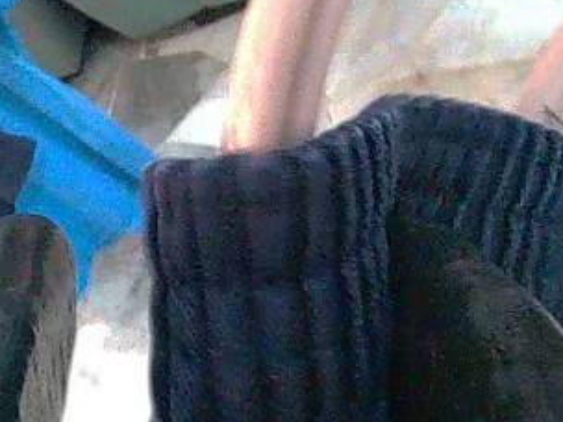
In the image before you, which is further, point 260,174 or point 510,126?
point 510,126

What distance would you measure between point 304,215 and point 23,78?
0.77 meters

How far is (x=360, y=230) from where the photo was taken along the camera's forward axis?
83mm

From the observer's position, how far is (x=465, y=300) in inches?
3.03

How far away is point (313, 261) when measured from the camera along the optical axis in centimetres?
8.1

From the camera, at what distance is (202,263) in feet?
0.26

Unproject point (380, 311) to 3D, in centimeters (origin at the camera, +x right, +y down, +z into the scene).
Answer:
(1.0, 1.1, 8.4)

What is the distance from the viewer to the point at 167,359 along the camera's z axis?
0.08 meters

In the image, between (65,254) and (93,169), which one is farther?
(93,169)

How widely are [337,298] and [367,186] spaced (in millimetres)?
12

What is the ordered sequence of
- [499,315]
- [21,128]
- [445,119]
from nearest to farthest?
[499,315]
[445,119]
[21,128]

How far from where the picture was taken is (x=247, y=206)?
0.254 feet

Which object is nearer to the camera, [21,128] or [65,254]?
[65,254]

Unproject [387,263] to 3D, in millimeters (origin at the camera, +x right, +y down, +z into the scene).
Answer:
(12, 6, 87)

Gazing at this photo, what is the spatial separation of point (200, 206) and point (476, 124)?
0.04 meters

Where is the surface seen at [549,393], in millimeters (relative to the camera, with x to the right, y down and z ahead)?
(22, 15, 65)

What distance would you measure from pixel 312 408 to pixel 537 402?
2.5cm

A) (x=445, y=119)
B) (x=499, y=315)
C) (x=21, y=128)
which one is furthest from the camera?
(x=21, y=128)

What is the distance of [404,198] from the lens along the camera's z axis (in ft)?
0.33

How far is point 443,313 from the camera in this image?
0.256 ft

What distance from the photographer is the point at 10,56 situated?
2.513ft
